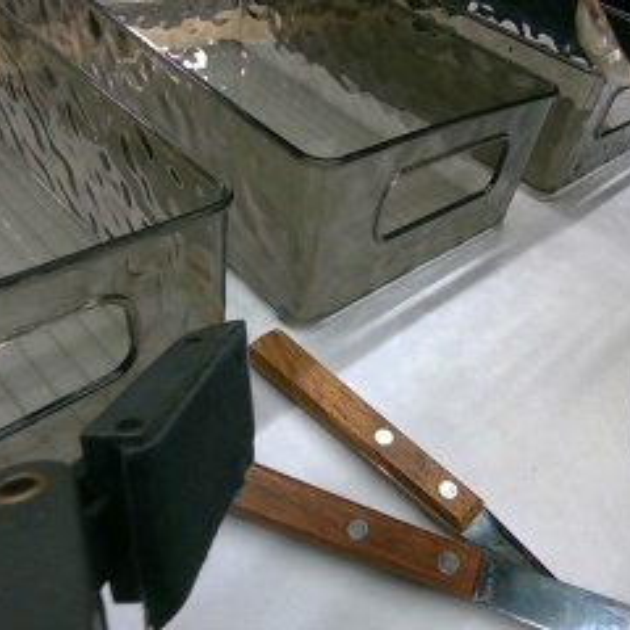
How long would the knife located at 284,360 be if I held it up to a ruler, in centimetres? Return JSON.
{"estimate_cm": 11.6}

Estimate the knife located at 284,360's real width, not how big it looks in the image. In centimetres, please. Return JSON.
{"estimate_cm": 1.3}

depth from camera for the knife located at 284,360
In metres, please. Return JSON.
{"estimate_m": 0.203}

